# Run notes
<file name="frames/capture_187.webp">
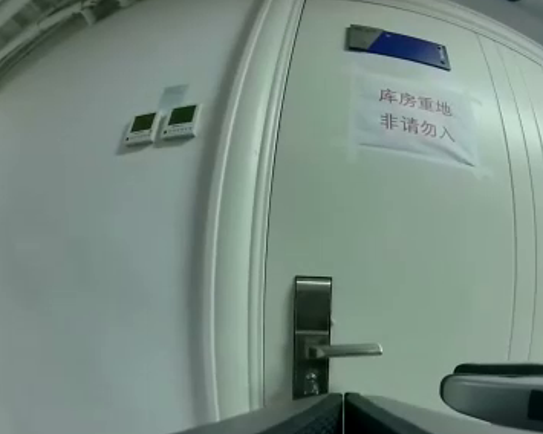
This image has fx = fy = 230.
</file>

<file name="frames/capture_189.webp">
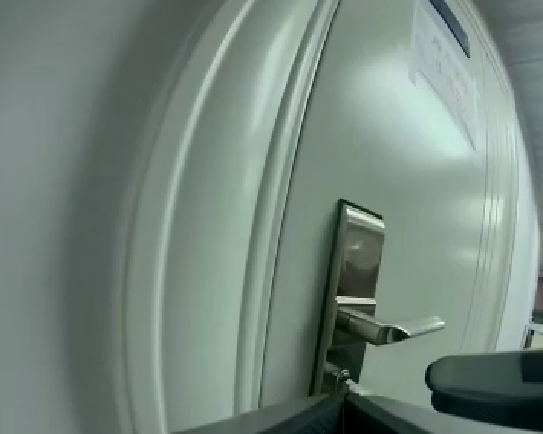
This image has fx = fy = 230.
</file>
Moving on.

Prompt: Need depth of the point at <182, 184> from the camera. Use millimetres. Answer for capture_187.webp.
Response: 508 millimetres, roughly.

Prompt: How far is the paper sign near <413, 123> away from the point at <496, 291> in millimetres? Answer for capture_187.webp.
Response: It's about 424 millimetres.

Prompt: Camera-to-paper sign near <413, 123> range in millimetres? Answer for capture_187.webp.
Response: 464 millimetres.

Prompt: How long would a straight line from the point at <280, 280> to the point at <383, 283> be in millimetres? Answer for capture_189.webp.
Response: 145 millimetres or so.

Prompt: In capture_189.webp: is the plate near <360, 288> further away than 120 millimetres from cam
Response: yep

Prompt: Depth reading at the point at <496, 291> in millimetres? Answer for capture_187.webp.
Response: Its depth is about 321 millimetres.

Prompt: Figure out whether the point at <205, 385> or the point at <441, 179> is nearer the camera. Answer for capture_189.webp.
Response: The point at <205, 385> is nearer.

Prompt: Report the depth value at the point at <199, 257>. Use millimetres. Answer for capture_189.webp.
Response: 156 millimetres from the camera.

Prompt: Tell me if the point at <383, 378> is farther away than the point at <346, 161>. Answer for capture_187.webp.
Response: nope

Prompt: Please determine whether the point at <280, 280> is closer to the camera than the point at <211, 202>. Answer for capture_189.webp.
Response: nope

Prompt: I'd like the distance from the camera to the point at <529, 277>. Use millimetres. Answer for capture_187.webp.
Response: The point at <529, 277> sits about 308 millimetres away.

